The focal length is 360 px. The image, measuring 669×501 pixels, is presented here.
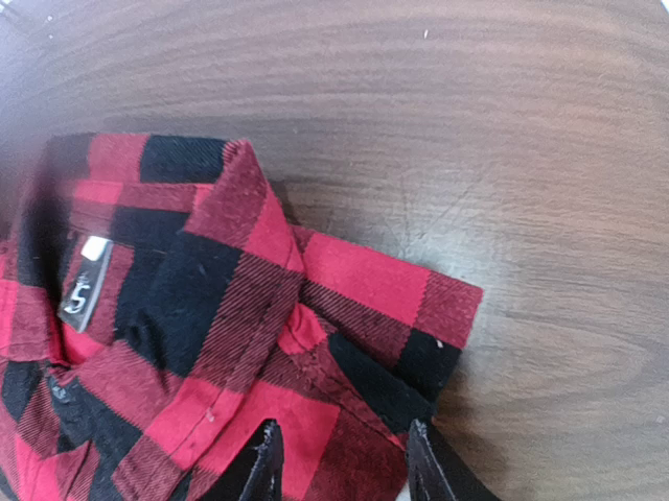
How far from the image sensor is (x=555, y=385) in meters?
0.10

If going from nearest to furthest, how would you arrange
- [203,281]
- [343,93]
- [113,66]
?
1. [203,281]
2. [343,93]
3. [113,66]

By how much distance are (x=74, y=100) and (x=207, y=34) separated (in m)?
0.11

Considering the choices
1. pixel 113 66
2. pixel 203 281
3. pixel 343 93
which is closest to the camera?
pixel 203 281

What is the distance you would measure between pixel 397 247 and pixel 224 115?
9.5 centimetres

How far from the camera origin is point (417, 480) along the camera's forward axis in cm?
8.1

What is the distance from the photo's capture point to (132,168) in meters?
0.11

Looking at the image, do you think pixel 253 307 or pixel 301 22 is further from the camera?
pixel 301 22

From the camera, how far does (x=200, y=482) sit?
86 mm

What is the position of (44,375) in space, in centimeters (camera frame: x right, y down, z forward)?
(-11.9, 5.1, 10.2)

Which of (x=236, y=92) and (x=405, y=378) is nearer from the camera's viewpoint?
(x=405, y=378)

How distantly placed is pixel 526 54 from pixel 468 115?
0.04 metres

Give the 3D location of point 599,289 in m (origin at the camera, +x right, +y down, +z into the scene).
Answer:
(0.089, 0.014, 0.099)

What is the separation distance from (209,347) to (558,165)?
12.8cm

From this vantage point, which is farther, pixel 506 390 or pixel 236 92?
pixel 236 92

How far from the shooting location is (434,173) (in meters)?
0.12

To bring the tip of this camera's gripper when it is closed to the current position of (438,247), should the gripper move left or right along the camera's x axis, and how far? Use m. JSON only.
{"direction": "right", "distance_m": 0.031}

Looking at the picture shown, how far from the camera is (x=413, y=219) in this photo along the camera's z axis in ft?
0.39

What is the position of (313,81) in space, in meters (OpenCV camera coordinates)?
(-0.011, -0.069, 0.136)

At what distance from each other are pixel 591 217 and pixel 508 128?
0.144 feet

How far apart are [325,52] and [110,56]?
0.526 feet

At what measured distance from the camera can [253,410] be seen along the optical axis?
94mm

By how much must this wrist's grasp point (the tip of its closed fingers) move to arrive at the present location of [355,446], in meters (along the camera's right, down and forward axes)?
(0.003, 0.002, -0.001)

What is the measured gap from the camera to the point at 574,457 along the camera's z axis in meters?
0.09

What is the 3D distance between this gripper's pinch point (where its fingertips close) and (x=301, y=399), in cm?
1.7

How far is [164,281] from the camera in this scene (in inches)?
3.46

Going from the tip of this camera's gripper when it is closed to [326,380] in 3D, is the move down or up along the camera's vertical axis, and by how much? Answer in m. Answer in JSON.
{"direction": "up", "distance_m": 0.018}
